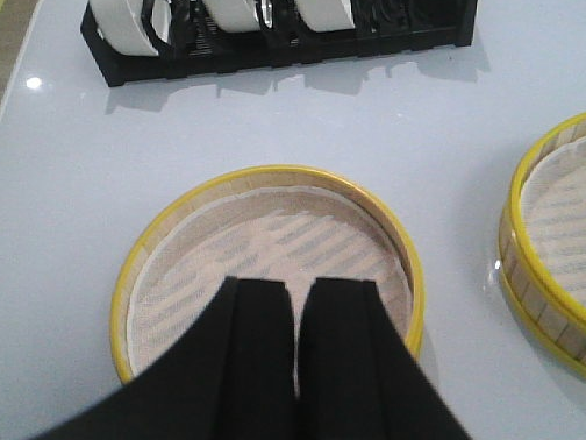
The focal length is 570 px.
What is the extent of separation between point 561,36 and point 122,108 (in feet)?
1.55

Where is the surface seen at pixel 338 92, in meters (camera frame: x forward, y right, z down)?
(0.591, 0.048, -0.133)

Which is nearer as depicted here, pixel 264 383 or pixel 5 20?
pixel 264 383

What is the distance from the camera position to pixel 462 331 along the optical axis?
0.43 meters

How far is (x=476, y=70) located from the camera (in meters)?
0.58

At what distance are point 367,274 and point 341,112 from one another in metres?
0.20

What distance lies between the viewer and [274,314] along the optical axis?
0.342 ft

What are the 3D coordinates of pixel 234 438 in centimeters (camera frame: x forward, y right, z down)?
(7.5, -0.7, 2.8)

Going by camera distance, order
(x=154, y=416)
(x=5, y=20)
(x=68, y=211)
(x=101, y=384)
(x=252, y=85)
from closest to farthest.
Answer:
(x=154, y=416) < (x=101, y=384) < (x=68, y=211) < (x=252, y=85) < (x=5, y=20)

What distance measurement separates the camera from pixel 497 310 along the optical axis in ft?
1.44

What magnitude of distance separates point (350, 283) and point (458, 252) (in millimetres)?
375

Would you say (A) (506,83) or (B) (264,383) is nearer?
(B) (264,383)

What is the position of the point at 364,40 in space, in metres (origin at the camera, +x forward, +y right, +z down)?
(0.595, 0.076, -0.190)

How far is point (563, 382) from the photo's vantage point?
0.40 m

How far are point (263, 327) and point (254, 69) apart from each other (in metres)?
0.56

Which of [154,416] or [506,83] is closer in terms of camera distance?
[154,416]

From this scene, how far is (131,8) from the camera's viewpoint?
56.9 centimetres

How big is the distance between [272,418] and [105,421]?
21 millimetres

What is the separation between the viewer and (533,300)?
1.310 ft

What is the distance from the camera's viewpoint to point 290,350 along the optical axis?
9.4 centimetres

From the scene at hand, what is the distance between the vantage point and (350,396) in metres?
0.08

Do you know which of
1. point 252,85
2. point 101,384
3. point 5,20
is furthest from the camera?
point 5,20

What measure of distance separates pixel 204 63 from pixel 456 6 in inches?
10.79
